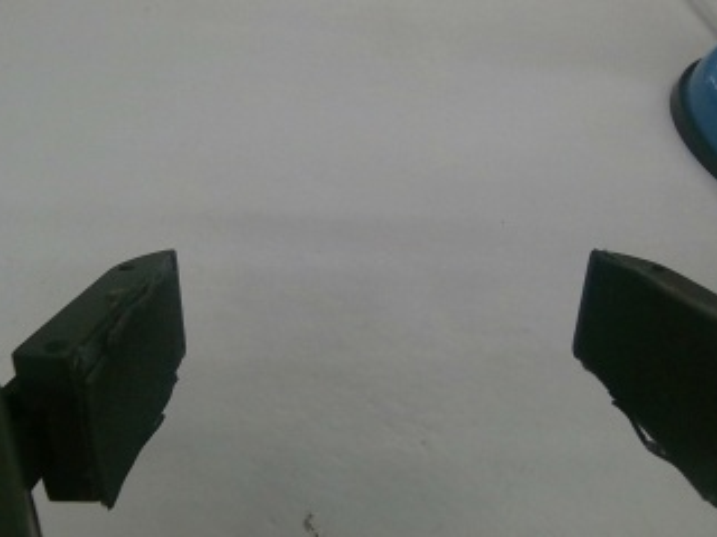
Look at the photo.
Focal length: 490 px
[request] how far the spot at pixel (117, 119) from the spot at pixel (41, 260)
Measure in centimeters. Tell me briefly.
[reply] Looks like 7.2 centimeters.
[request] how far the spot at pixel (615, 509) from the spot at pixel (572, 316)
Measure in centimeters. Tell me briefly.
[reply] Looks like 6.0 centimeters.
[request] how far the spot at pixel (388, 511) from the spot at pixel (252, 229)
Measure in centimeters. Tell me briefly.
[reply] Looks like 9.9 centimeters.
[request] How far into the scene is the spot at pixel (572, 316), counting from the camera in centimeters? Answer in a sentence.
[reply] I'd estimate 16.9 centimeters.
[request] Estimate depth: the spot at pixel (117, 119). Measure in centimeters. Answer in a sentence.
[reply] The depth is 19.2 centimeters.
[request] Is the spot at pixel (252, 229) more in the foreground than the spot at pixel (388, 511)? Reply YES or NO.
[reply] NO.
